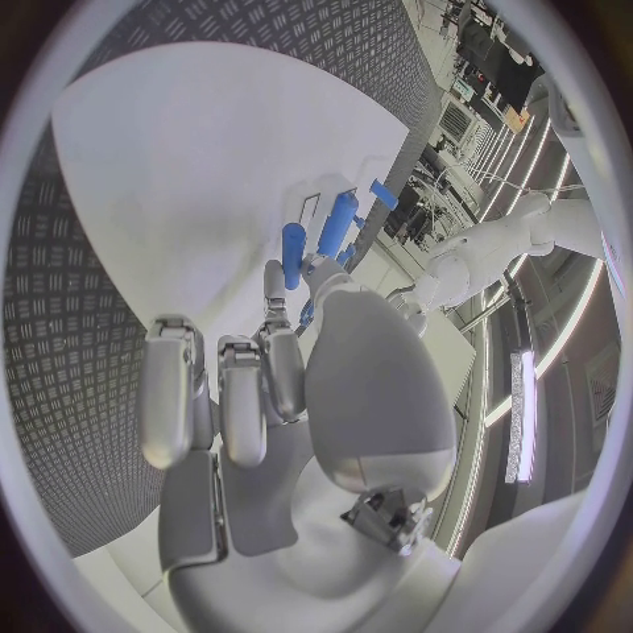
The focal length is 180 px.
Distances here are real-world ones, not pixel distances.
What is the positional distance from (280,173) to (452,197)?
84.4 cm

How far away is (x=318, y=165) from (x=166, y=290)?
0.396 ft

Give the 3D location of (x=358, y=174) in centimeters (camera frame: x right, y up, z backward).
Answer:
(5.5, 12.9, -17.4)

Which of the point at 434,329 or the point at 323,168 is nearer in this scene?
the point at 323,168

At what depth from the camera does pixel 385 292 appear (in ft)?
3.845

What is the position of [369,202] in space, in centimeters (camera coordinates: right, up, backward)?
(10.6, 16.0, -27.8)

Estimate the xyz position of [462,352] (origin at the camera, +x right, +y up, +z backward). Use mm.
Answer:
(1144, -221, -1034)

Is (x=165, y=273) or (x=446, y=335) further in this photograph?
(x=446, y=335)

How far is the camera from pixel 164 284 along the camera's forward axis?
0.236 ft

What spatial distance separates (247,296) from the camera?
0.149 m

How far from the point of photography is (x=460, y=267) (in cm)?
27.2

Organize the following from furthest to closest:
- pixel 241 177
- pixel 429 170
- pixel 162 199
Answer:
pixel 429 170 > pixel 241 177 > pixel 162 199

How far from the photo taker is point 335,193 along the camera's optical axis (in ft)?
0.419

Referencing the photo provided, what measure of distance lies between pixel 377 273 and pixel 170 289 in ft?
4.070

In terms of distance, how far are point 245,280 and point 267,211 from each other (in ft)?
0.155

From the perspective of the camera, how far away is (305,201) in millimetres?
110

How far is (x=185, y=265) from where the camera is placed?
7.8cm

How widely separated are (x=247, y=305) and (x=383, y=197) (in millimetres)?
212

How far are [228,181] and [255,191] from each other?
1.9 centimetres

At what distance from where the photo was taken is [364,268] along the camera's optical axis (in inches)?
46.26

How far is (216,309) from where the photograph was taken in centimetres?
12.3

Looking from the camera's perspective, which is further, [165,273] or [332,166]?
[332,166]

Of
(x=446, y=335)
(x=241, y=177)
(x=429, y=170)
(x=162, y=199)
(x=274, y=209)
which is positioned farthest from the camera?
(x=446, y=335)
